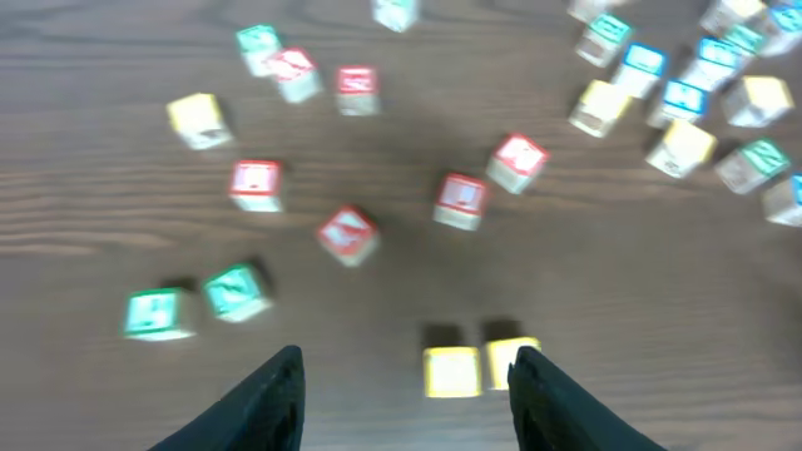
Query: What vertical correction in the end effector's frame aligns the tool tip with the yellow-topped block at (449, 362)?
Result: down: 12.4 centimetres
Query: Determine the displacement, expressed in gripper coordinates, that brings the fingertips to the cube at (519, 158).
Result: right: 9.1 centimetres, down: 2.1 centimetres, forward: 24.1 centimetres
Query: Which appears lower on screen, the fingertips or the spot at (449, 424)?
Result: the spot at (449, 424)
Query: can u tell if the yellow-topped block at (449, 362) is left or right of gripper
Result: right
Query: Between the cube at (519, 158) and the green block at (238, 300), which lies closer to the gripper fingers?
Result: the green block
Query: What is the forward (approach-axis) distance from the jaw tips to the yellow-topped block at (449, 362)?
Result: 12.8 centimetres
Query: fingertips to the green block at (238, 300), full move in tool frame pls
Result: left: 11.2 centimetres, down: 9.5 centimetres, forward: 15.5 centimetres
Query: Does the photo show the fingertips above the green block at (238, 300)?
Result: no
